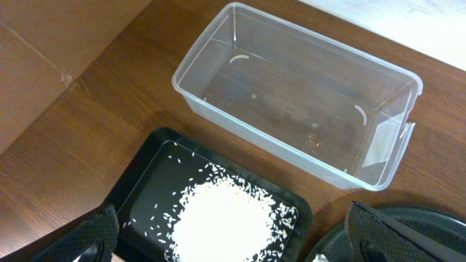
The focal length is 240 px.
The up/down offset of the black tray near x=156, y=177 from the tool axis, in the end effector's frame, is 16.5 cm down.
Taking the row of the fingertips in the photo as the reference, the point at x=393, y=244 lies below it.
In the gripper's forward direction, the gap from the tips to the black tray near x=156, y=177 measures 24.4 cm.
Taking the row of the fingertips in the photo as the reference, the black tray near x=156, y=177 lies above it.
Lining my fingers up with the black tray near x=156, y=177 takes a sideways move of 12.7 cm left.
